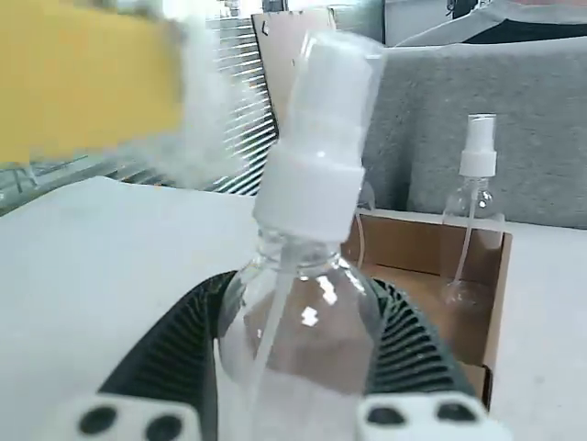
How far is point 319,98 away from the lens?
0.290 feet

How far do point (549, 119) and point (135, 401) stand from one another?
47.8 centimetres

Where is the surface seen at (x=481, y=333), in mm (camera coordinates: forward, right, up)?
(326, 140, -88)

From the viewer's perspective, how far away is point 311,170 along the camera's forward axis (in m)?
0.09

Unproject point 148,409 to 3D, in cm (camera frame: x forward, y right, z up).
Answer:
(7.2, -2.7, -3.3)

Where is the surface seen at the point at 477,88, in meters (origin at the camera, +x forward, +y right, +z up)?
(0.448, 0.189, 0.142)

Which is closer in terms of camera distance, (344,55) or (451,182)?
(344,55)

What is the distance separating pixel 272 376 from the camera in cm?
10.3

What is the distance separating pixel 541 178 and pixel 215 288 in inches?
17.86

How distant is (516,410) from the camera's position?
0.862 feet

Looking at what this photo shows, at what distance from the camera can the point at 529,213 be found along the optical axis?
0.48 meters

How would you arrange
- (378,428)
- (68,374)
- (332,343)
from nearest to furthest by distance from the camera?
(378,428) < (332,343) < (68,374)

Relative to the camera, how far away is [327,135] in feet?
0.29

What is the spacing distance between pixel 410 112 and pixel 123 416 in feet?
1.57

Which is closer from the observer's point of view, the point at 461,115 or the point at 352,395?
the point at 352,395

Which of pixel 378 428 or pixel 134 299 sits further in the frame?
pixel 134 299

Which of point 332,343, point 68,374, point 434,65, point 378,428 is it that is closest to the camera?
point 378,428

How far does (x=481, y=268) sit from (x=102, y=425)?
33.2 cm

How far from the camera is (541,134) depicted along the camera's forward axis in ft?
1.44

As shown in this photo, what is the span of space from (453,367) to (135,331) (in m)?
0.33

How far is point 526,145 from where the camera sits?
452 millimetres

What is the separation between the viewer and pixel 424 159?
511 mm

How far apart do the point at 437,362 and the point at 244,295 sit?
1.92 inches
